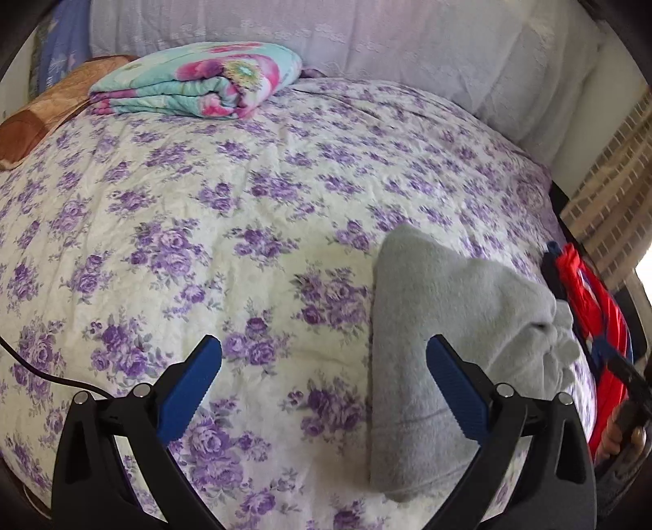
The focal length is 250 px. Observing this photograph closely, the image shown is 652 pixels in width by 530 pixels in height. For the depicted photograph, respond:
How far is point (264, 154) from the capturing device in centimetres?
33.1

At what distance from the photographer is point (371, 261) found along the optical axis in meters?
0.264

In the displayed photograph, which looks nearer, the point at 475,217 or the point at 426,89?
the point at 475,217

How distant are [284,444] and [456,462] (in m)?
0.116

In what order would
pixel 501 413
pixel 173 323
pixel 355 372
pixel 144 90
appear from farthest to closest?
pixel 144 90 > pixel 355 372 > pixel 173 323 > pixel 501 413

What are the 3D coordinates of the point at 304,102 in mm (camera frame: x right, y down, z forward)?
(-49, -421, 537)

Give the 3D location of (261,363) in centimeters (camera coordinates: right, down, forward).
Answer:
(-4.5, 6.9, 17.0)

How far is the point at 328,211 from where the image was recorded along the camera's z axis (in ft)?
0.973

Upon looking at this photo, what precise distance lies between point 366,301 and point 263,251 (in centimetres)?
10.6

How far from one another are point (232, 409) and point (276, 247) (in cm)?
15.2

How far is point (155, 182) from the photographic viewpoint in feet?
0.749

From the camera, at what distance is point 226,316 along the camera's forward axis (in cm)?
18.4

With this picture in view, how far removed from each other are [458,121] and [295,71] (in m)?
0.507

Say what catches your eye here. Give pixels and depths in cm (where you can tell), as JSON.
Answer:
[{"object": "folded floral blanket", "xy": [196, 88], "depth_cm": 32.0}, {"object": "brown pillow", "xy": [41, 118]}]

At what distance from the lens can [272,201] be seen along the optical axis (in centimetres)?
27.8

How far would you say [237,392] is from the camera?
0.492ft

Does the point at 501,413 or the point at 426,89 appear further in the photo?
the point at 426,89

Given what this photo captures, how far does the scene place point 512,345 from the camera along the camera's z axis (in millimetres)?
159
